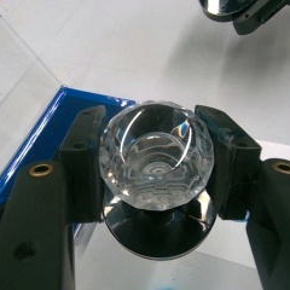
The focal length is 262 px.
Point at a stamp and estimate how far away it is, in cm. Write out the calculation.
Pixel: (156, 158)
Endpoints: (155, 102), (159, 258)
Span in pixels = sqrt((159 - 155)**2 + (258 - 102)**2) = 156 px
True span ~ 6.1 cm
Distance = focal length * true span / span in pixels = 262 * 6.1 / 156 = 10.2 cm
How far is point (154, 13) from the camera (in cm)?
35.3
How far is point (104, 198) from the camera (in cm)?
10.6
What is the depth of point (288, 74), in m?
0.266
